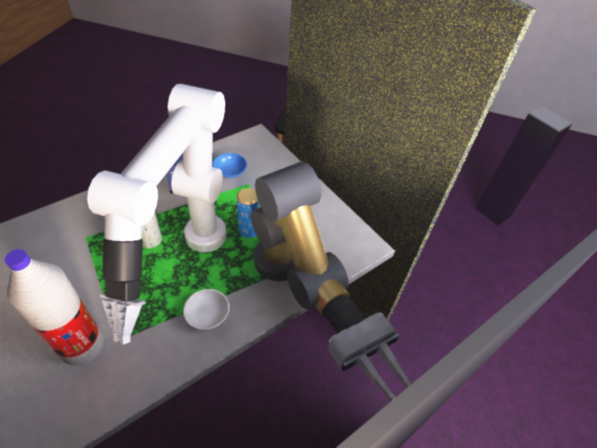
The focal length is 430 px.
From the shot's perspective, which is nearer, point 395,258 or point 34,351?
point 34,351

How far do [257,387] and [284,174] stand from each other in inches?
45.32

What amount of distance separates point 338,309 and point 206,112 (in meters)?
0.452

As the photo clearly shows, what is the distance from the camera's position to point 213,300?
959mm

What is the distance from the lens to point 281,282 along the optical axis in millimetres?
1015

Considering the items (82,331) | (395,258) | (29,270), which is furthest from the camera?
(395,258)

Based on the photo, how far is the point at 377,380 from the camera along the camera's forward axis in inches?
29.78

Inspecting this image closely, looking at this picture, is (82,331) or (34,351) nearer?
(82,331)

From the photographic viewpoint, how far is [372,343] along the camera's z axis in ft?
2.582

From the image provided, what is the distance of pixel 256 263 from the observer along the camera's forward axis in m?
1.007

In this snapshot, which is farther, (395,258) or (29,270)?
(395,258)

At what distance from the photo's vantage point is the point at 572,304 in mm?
2020

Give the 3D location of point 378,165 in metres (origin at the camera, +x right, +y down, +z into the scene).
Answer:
(0.220, -0.161, 1.177)

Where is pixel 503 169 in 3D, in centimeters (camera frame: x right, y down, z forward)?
(102.6, -27.3, 213.6)

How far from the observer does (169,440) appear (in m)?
1.536

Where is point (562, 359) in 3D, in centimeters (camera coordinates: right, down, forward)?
(113.8, 58.4, 183.6)

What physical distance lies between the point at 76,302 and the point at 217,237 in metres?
0.360

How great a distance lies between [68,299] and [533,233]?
228.1 cm

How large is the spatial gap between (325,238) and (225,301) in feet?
1.032

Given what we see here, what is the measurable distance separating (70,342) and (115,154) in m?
1.922

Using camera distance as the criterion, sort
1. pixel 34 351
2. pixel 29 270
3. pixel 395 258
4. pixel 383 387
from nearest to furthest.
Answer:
pixel 29 270
pixel 383 387
pixel 34 351
pixel 395 258

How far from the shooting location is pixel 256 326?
93.8 cm

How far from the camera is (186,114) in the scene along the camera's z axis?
31.33 inches
